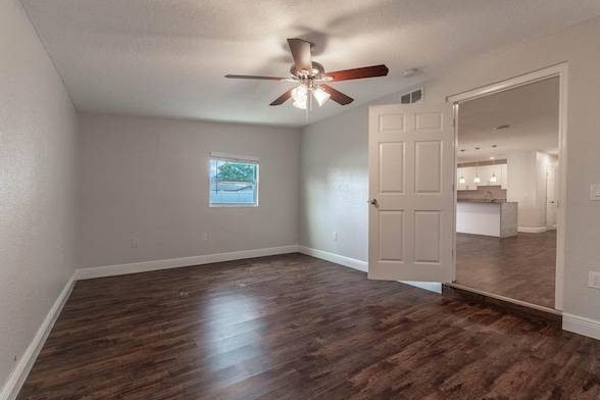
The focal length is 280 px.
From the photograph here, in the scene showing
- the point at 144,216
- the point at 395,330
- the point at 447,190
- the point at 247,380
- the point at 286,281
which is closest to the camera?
the point at 247,380

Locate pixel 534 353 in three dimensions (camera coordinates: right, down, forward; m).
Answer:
(1.67, 1.09, 1.93)

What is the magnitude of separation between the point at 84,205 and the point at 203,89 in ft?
8.33

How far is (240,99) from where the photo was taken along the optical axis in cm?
384

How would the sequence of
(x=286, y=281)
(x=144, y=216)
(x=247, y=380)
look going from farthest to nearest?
1. (x=144, y=216)
2. (x=286, y=281)
3. (x=247, y=380)

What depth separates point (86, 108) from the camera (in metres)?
4.08

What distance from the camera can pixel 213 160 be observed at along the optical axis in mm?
5084

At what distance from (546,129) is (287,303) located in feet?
20.5

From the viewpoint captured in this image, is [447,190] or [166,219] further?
[166,219]

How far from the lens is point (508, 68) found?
2.60 meters

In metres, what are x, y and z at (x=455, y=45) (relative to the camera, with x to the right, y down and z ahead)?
(1.41, -1.40, 2.51)

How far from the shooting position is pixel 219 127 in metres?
5.08

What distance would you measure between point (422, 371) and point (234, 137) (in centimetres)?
456

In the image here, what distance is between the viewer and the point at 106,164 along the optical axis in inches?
171

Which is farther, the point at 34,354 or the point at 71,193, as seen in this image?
the point at 71,193

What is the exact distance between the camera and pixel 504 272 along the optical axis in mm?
3646

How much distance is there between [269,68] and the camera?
2.93m

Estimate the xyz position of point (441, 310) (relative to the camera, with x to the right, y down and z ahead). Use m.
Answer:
(1.40, 1.10, 2.72)

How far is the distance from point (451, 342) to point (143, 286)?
3571mm

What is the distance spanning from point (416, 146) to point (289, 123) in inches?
109

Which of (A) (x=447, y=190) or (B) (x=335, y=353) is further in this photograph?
(A) (x=447, y=190)

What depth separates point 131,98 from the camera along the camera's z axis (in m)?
3.73

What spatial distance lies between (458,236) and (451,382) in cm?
668
